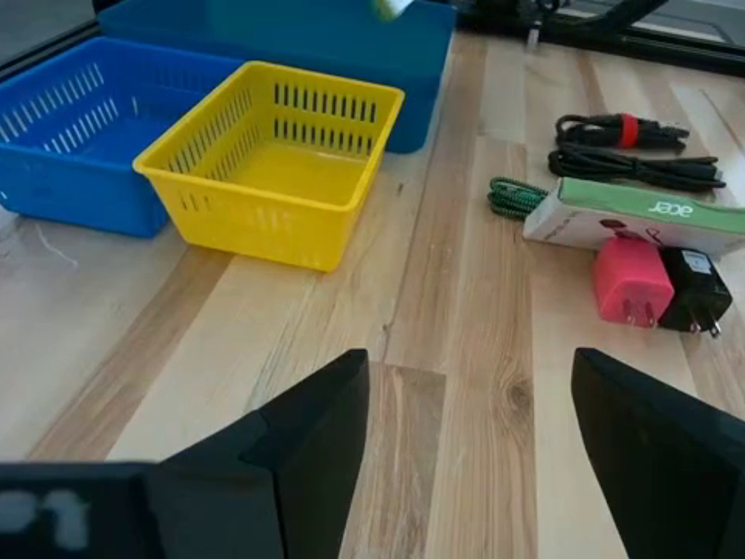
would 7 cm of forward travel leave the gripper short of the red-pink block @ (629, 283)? Yes
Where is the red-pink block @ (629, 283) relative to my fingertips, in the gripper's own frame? 9.6 cm to the right, 3.6 cm down, 15.7 cm forward
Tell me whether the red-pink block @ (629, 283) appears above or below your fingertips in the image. Above
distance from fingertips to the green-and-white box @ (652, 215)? 18.9 cm
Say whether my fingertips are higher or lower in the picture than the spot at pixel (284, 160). Lower
